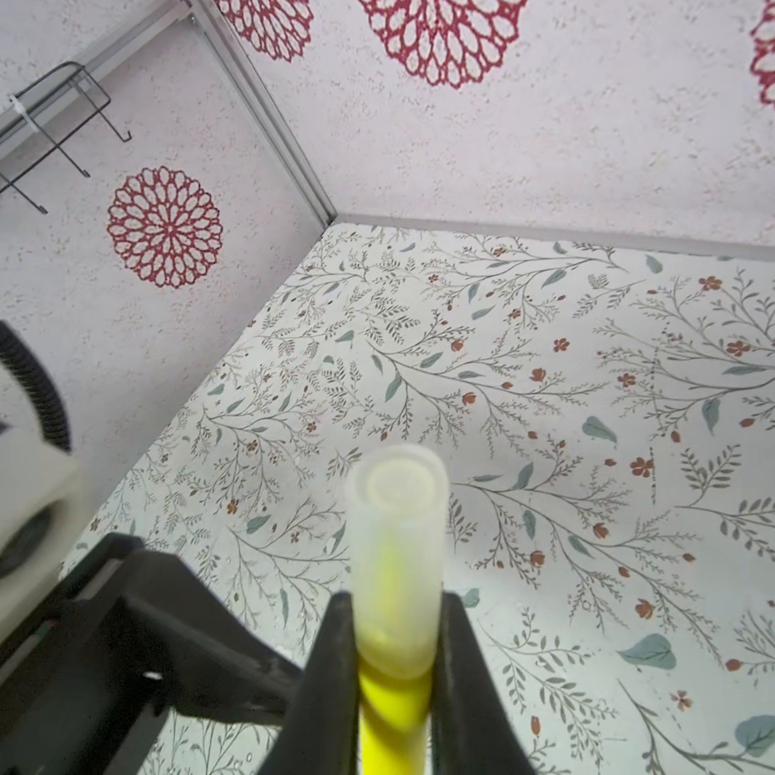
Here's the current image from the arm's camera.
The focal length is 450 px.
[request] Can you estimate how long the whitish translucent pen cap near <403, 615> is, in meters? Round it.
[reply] I'd say 0.04 m.
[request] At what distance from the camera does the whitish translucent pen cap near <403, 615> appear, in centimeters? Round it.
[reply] Its depth is about 7 cm.
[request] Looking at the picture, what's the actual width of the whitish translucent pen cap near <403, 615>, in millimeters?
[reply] I'd put it at 14 mm.
